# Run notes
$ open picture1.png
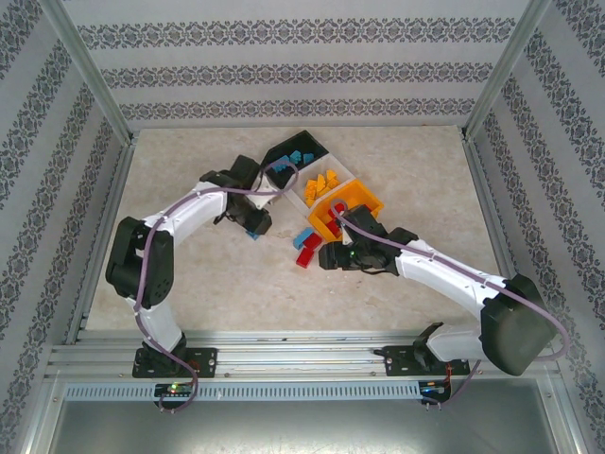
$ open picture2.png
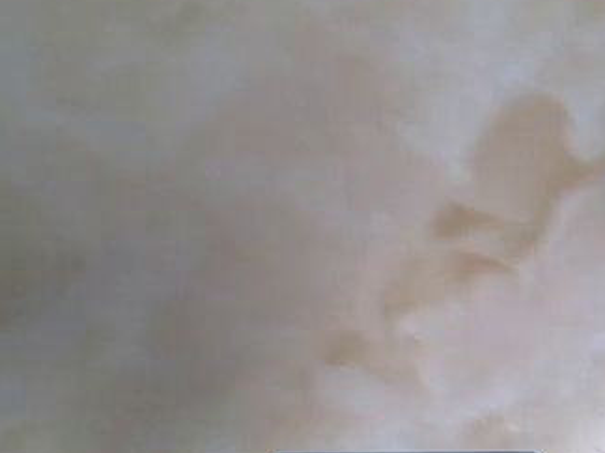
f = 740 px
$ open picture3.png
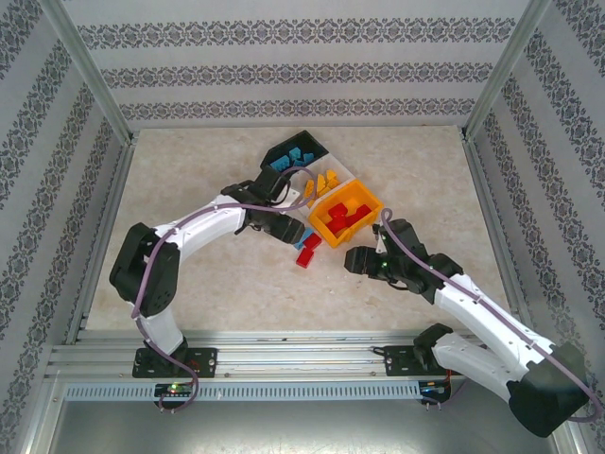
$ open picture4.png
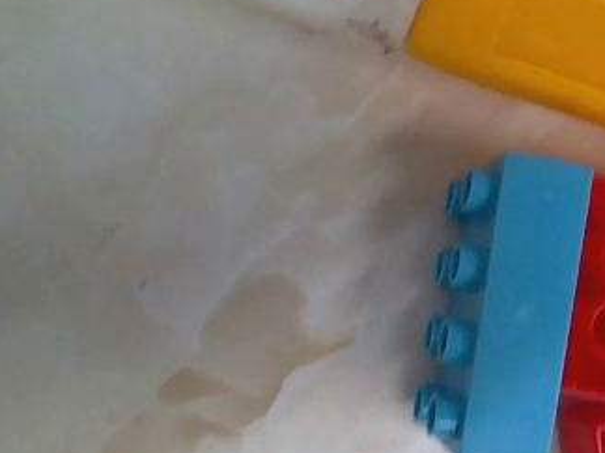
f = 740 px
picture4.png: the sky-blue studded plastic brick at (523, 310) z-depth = 14 cm
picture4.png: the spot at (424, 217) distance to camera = 18 cm
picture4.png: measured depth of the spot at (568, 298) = 14 cm
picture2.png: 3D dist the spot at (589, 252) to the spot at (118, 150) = 10 cm
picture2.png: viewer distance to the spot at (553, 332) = 16 cm
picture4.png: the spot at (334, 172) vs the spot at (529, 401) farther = The spot at (334, 172)
